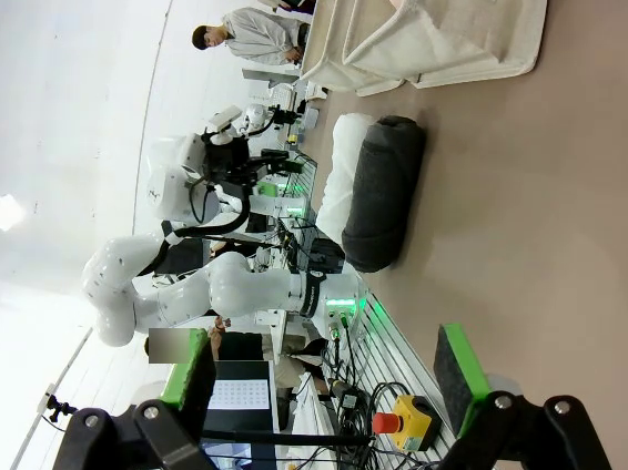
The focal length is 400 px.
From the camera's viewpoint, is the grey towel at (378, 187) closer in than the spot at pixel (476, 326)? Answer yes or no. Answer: No
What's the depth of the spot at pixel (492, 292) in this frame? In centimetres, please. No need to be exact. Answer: 33 centimetres
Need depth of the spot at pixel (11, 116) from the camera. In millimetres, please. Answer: 3521 millimetres
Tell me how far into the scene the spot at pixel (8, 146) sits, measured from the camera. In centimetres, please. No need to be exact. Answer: 359 centimetres
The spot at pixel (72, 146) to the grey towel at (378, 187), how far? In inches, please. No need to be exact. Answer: 172 inches
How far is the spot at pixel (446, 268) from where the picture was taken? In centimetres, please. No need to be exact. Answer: 42 centimetres
